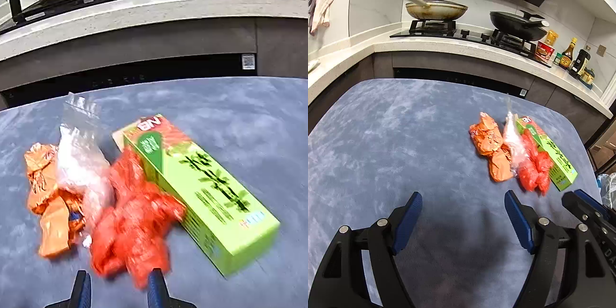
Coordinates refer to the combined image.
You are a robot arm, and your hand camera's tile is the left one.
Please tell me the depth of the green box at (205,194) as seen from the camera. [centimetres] 18.7 centimetres
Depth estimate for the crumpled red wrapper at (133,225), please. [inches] 6.8 inches
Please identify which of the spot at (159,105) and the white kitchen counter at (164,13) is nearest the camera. the spot at (159,105)
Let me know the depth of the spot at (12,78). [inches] 24.6 inches
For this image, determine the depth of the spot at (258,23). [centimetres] 50.8 centimetres
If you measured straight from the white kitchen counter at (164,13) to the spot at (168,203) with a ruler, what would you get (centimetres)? 43.1 centimetres
